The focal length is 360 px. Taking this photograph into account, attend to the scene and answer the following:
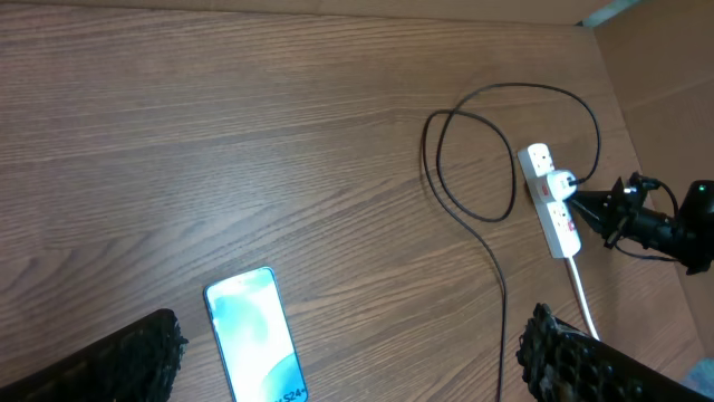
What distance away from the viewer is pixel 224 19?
458mm

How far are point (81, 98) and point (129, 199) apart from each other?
115 mm

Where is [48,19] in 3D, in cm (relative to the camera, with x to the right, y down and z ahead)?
(-32.0, -18.8, 37.2)

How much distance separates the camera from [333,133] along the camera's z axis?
496mm

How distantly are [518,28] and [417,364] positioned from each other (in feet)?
2.222

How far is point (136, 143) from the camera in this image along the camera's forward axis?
15.18 inches

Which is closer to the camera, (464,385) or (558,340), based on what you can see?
(558,340)

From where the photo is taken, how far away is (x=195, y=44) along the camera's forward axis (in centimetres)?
43.5

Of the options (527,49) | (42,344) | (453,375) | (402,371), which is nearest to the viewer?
(42,344)

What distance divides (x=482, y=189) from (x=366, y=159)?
21.9 centimetres

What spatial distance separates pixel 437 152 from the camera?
22.58 inches

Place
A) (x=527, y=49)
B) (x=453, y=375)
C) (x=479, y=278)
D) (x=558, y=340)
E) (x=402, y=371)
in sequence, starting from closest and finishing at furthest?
(x=558, y=340), (x=402, y=371), (x=453, y=375), (x=479, y=278), (x=527, y=49)

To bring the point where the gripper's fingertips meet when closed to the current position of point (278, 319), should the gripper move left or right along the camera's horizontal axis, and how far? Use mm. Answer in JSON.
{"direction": "left", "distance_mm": 89}

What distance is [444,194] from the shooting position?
0.564 meters

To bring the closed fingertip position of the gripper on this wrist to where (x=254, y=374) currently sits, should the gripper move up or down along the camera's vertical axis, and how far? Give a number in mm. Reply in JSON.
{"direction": "down", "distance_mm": 152}

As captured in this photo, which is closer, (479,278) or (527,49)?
(479,278)

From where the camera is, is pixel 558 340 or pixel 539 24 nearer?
pixel 558 340

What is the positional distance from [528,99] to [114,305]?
2.422ft

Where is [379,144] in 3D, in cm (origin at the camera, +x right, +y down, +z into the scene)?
(3.1, -8.3, 52.7)

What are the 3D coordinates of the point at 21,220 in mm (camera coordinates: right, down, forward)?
(-311, 17, 331)

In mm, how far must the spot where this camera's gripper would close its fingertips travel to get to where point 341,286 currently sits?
371

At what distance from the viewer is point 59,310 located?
1.083 feet

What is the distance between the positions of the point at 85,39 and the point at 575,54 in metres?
0.923

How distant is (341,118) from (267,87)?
0.108 m

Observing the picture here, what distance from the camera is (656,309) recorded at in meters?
0.780

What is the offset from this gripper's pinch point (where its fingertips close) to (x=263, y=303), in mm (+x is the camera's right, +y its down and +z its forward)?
(-105, 79, 309)

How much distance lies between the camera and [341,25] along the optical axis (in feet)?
1.772
